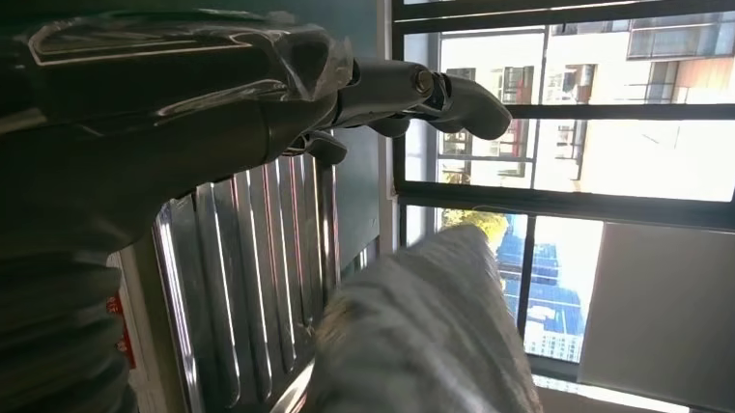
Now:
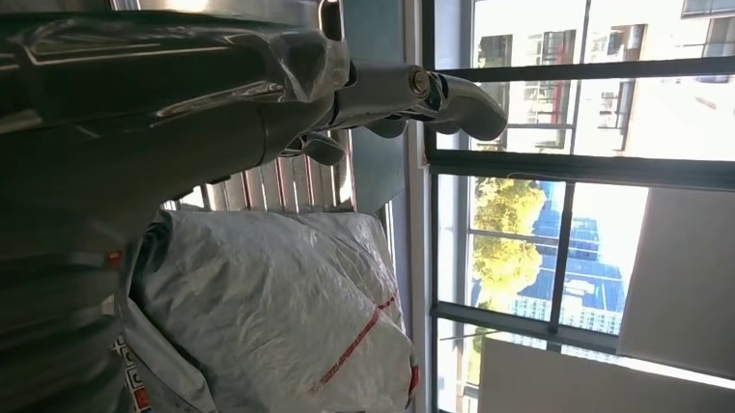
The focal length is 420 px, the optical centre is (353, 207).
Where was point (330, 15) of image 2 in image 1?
hidden
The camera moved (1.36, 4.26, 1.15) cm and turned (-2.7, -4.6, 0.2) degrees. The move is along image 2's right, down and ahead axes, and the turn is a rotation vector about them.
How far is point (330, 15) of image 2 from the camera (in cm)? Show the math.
In image 1: hidden, so can't triangulate
Depth by eye ≈ 37.2 cm
